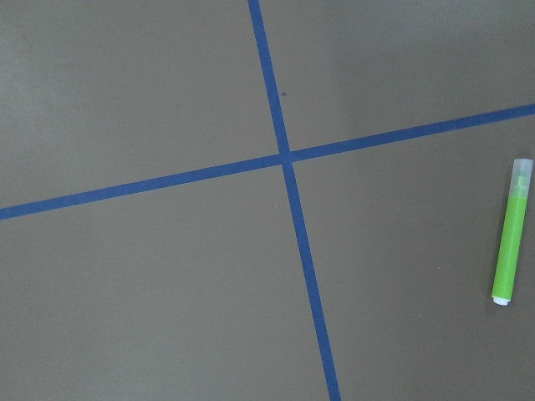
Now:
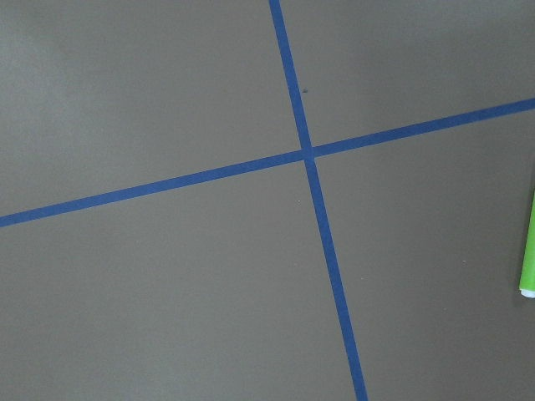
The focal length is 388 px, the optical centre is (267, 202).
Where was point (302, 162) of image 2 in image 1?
[279, 166]
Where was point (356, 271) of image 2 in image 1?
[332, 277]
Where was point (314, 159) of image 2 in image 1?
[292, 164]
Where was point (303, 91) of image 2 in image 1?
[281, 94]
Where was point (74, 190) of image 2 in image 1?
[46, 190]
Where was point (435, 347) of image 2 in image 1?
[408, 354]
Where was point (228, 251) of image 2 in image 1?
[204, 256]
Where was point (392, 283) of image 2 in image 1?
[367, 289]
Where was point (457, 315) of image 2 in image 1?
[431, 321]
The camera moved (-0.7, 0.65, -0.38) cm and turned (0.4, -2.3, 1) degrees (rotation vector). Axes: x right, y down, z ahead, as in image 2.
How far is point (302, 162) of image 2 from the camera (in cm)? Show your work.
In image 1: (279, 166)
Lens distortion: small
With the camera's turn undone = (279, 166) rotated by (-0.4, 2.3, -1) degrees = (294, 168)
Parallax in x = 294 − 302 = -8 px, too small to triangulate
Depth by eye ≈ 36.9 cm
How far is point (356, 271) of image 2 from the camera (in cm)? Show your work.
In image 1: (332, 277)
Lens distortion: small
With the camera's turn undone = (332, 277) rotated by (-0.4, 2.3, -1) degrees = (350, 279)
Parallax in y = 279 − 271 = 8 px, too small to triangulate
Depth by eye ≈ 36.2 cm
